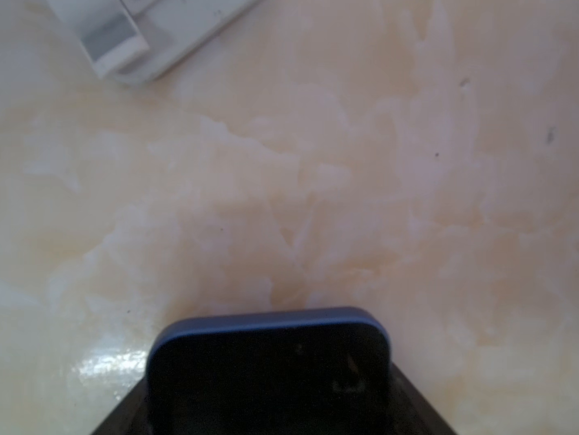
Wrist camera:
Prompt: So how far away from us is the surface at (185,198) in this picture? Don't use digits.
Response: four inches

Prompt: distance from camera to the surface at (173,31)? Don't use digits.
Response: three inches

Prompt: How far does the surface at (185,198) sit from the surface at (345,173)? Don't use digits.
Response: two inches

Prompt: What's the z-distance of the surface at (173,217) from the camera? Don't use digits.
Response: four inches

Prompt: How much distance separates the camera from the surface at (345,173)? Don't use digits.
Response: four inches

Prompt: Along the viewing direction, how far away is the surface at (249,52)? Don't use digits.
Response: four inches

